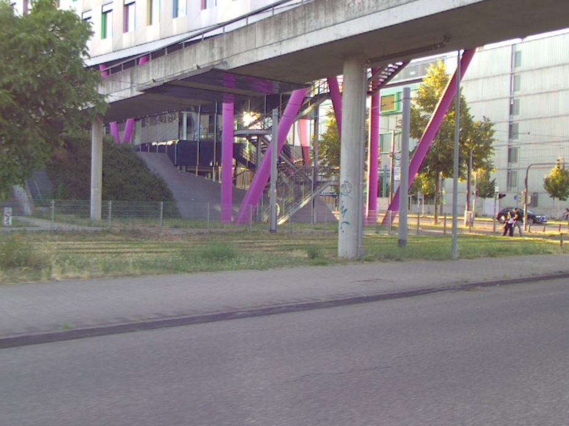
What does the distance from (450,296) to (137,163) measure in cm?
3330

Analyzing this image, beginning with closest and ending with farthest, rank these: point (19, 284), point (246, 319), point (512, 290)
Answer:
point (246, 319) < point (19, 284) < point (512, 290)

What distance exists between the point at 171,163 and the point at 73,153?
7950 mm

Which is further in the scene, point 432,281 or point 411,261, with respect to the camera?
point 411,261

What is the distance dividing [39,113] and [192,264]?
15.4 ft

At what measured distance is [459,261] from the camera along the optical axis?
1851 cm

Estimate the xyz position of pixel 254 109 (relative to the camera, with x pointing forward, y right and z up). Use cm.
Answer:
(4084, -211, 672)

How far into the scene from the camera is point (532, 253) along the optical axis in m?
22.5

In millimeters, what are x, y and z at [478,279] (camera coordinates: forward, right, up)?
(14980, 4369, -1490)

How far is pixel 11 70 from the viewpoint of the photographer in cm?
1045

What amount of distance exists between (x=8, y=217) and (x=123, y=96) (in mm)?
7409

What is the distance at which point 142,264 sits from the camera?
41.4 feet

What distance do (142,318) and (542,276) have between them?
12.0 meters

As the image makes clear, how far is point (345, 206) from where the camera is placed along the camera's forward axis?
1866 cm

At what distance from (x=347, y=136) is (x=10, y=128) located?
10.5 meters

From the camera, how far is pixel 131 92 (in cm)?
2564

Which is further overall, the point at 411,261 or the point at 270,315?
the point at 411,261

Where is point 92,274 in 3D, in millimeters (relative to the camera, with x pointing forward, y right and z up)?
(10756, -3575, -1121)

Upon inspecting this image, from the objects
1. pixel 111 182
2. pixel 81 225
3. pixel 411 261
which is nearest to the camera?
pixel 411 261

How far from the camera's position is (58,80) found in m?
11.2

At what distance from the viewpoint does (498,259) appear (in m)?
19.6

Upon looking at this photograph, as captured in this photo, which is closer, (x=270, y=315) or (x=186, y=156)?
(x=270, y=315)

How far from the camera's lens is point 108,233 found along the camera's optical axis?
79.4 feet
